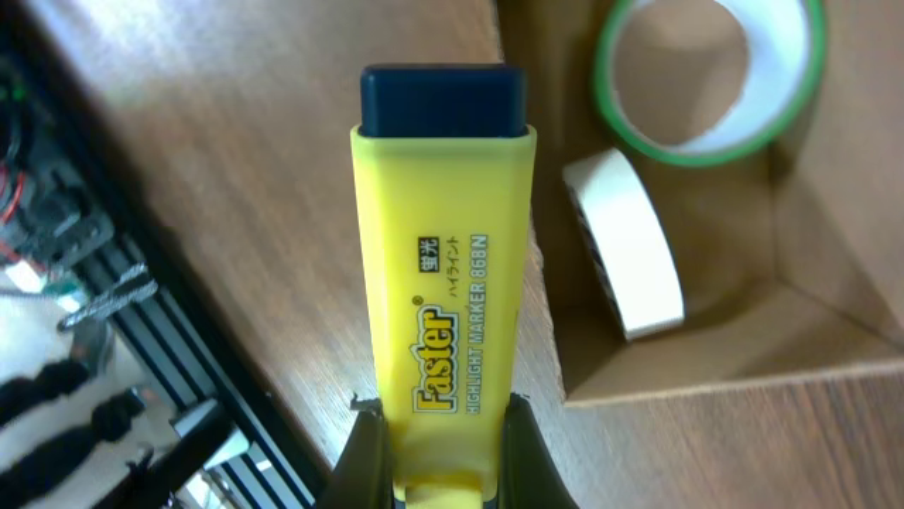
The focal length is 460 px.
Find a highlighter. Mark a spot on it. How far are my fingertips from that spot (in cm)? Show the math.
Where the fingertips would meet: at (446, 422), depth ≈ 9.5 cm
Highlighter: at (444, 139), depth ≈ 6.1 cm
Forward = object depth - fingertip depth = 6.1 - 9.5 = -3.4 cm
Right of the fingertips ≈ 0.0 cm
Down from the fingertips ≈ -5.0 cm
Total distance = sqrt(forward^2 + right^2 + down^2) = sqrt((-3.4)^2 + 0.0^2 + (-5.0)^2) = 6.0 cm
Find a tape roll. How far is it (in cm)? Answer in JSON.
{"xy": [783, 23], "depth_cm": 19.5}
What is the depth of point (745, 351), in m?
0.197
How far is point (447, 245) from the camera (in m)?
0.067
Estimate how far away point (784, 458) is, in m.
0.289
